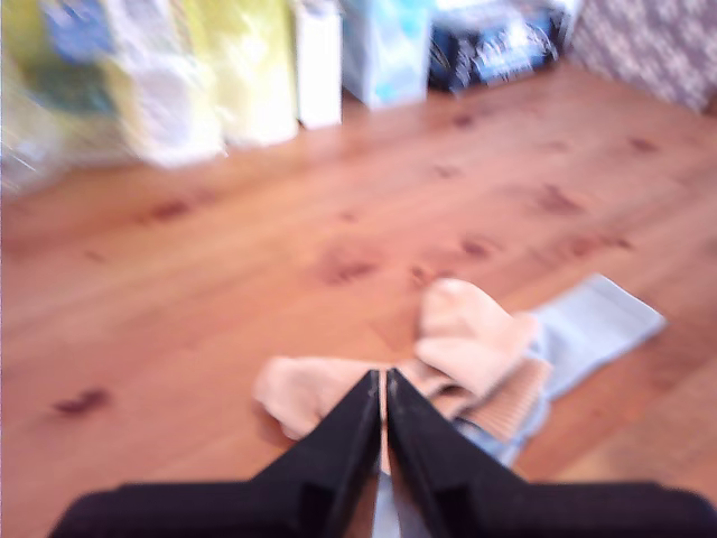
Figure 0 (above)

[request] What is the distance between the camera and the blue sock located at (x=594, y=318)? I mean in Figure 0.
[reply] ~422 mm
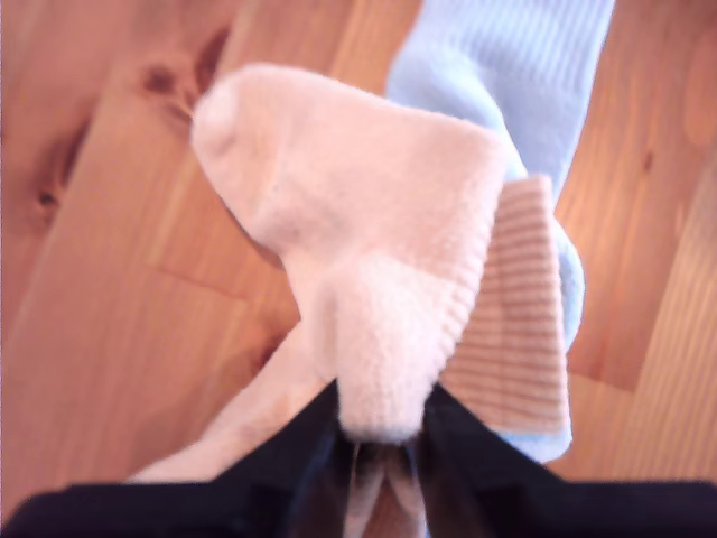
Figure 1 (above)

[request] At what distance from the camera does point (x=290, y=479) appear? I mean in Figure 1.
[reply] ~80 mm
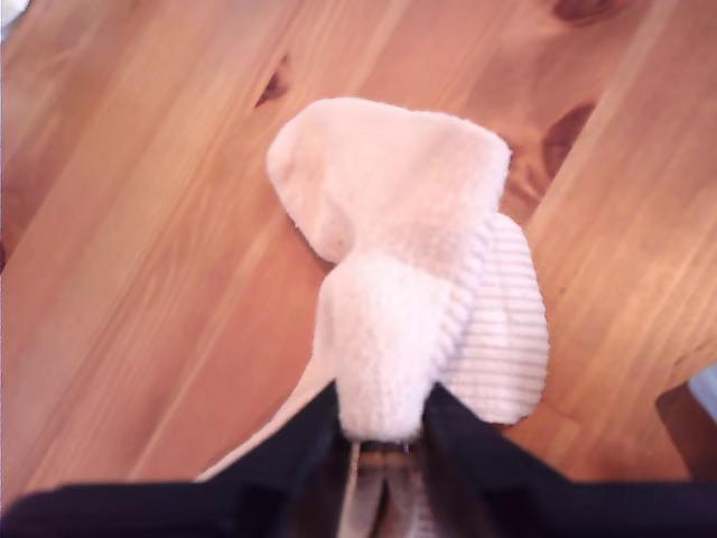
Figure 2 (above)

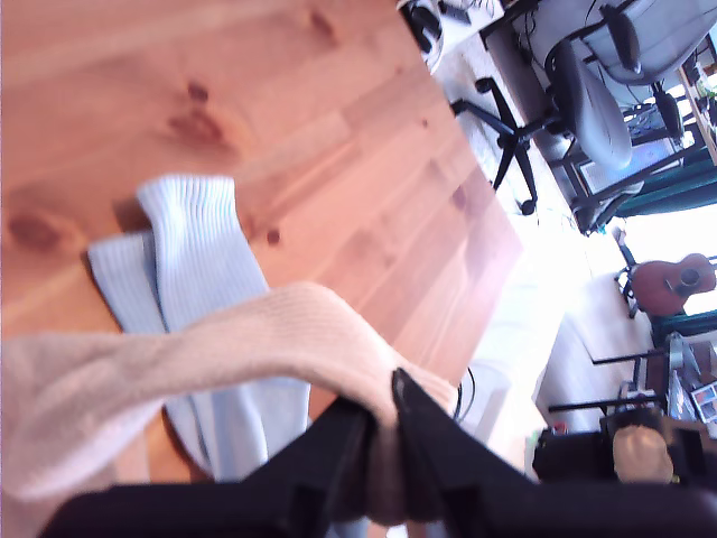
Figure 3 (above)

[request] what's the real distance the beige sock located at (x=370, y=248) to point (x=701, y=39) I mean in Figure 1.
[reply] ~149 mm
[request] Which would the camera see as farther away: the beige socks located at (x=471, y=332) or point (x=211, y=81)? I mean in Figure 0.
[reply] Point (x=211, y=81)
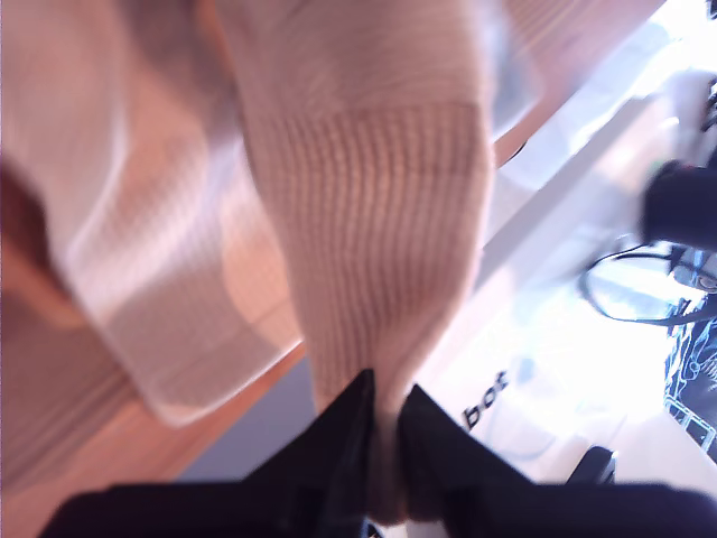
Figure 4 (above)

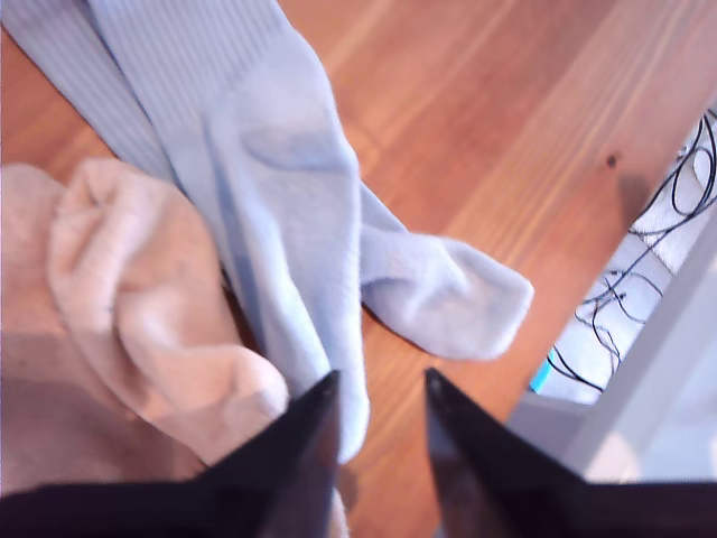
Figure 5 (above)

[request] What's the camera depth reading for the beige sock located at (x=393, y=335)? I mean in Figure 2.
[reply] ~105 mm
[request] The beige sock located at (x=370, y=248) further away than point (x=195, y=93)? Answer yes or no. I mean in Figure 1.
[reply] No
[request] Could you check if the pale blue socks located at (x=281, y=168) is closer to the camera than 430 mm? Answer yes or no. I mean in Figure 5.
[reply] Yes
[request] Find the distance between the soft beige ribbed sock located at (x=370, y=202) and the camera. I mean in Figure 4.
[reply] ~140 mm
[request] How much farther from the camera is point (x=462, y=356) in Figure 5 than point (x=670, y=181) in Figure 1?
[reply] 56 mm
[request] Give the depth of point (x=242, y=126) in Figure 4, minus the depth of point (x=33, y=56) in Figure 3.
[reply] -122 mm
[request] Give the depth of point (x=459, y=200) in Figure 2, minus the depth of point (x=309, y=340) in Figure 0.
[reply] -298 mm
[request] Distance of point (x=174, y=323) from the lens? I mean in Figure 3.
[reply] ~288 mm
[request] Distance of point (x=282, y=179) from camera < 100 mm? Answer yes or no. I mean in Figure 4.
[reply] No
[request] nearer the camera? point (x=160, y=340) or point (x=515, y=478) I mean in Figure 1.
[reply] Point (x=515, y=478)
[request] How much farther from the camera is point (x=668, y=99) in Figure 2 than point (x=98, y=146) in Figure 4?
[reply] 34 mm
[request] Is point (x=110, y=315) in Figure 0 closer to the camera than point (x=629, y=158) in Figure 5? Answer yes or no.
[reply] No
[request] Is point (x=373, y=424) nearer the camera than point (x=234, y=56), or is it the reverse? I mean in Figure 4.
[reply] Point (x=373, y=424)
